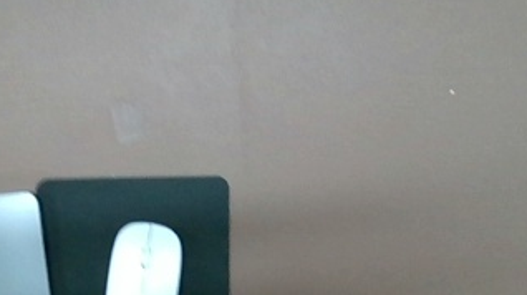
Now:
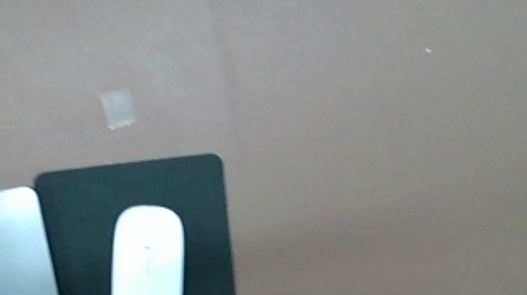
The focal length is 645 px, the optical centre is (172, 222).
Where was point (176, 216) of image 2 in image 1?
[176, 236]
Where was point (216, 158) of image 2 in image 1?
[223, 181]
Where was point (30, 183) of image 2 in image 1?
[33, 188]
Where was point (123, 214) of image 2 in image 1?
[123, 229]
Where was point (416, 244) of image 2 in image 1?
[418, 287]
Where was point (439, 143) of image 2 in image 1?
[454, 187]
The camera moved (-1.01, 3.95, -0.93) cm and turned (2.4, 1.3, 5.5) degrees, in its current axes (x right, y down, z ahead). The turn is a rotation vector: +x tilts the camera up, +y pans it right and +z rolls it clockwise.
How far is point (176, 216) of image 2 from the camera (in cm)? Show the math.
In image 1: (176, 236)
Lens distortion: small
Without the rotation = (176, 236) rotated by (-2.4, -1.3, -5.5) degrees = (164, 263)
Disparity in y = 263 - 216 = 47 px
Pixels from centre = 263 - 222 = 41 px
Depth = (focal length * move down - pixels from centre * move ahead) / disparity = (645 * 3.95 - 41 * (-0.93)) / 47 = (2547.75 - (-38.13)) / 47 = 2585.88 / 47 = 55.0 cm
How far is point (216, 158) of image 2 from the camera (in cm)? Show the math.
In image 1: (223, 181)
Lens distortion: small
Without the rotation = (223, 181) rotated by (-2.4, -1.3, -5.5) degrees = (205, 204)
Disparity in y = 204 - 158 = 46 px
Pixels from centre = 204 - 222 = -18 px
Depth = (focal length * move down - pixels from centre * move ahead) / disparity = (645 * 3.95 - (-18) * (-0.93)) / 46 = (2547.75 - 16.74) / 46 = 2531.01 / 46 = 55.0 cm
